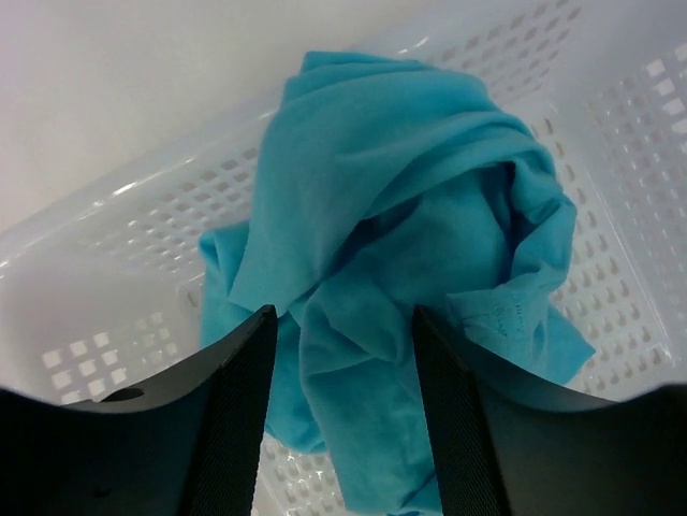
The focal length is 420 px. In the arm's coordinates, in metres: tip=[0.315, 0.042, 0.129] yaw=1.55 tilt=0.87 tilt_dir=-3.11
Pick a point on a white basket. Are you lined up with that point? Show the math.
White basket: pixel (130, 214)
Where the gripper would land if it went straight down: (342, 317)
Error right in the picture ≈ -0.092 m
Error up in the picture ≈ 0.041 m
Picture right, in the arm's axes = (cos(yaw), sin(yaw)) = (cos(1.55), sin(1.55)) = (0.021, 1.000)
Picture up, in the arm's axes = (-sin(yaw), cos(yaw)) = (-1.000, 0.021)
Move = error right × picture right + error up × picture up = -0.092 × (0.021, 1.000) + 0.041 × (-1.000, 0.021) = (-0.043, -0.091) m
Goal = tip + move = (0.315, 0.042) + (-0.043, -0.091) = (0.272, -0.049) m
Length of the move = √((-0.043)² + (-0.091)²) = 0.101 m
Lined up (within 0.02 m)? 0.101 ≥ 0.02, so no
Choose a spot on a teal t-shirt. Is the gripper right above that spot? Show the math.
Teal t-shirt: pixel (397, 182)
Where the gripper would land if it went straight down: (342, 317)
Error right in the picture ≈ 0.020 m
Error up in the picture ≈ 0.045 m
Picture right, in the arm's axes = (cos(yaw), sin(yaw)) = (cos(1.55), sin(1.55)) = (0.021, 1.000)
Picture up, in the arm's axes = (-sin(yaw), cos(yaw)) = (-1.000, 0.021)
Move = error right × picture right + error up × picture up = 0.020 × (0.021, 1.000) + 0.045 × (-1.000, 0.021) = (-0.045, 0.021) m
Goal = tip + move = (0.315, 0.042) + (-0.045, 0.021) = (0.270, 0.063) m
Length of the move = √((-0.045)² + 0.021²) = 0.050 m
Lined up (within 0.02 m)? 0.050 ≥ 0.02, so no
